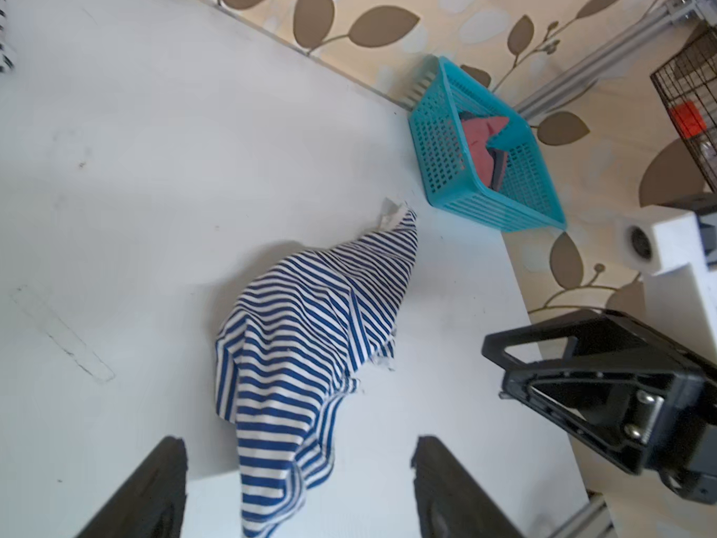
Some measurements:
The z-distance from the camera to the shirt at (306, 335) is 28.9 cm.
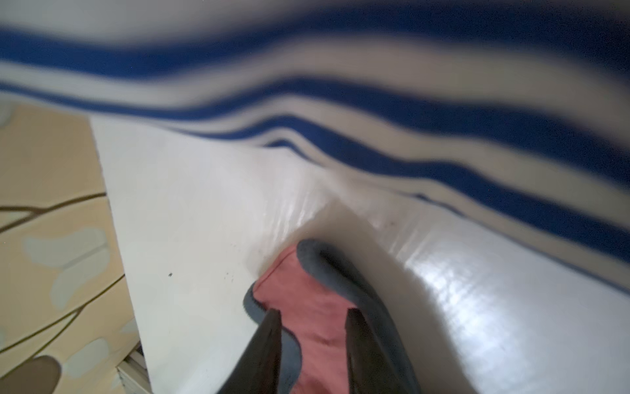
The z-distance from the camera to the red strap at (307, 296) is 11.4 cm.
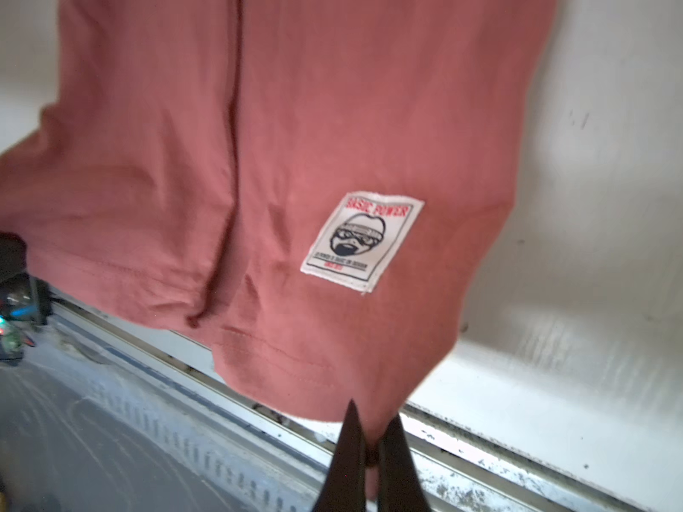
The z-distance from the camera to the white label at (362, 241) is 11.4 cm.
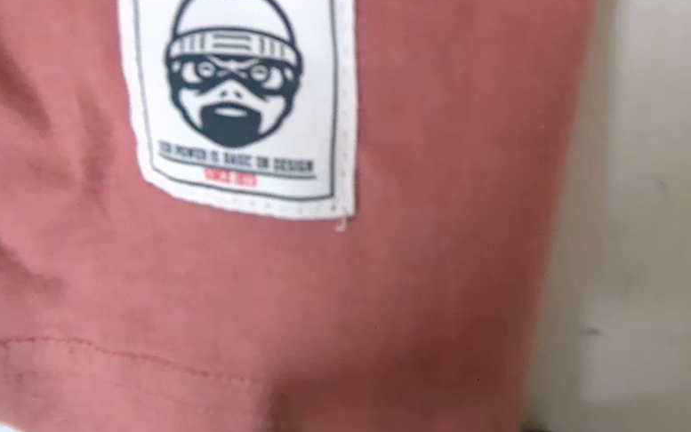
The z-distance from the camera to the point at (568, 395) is 9.1 cm.
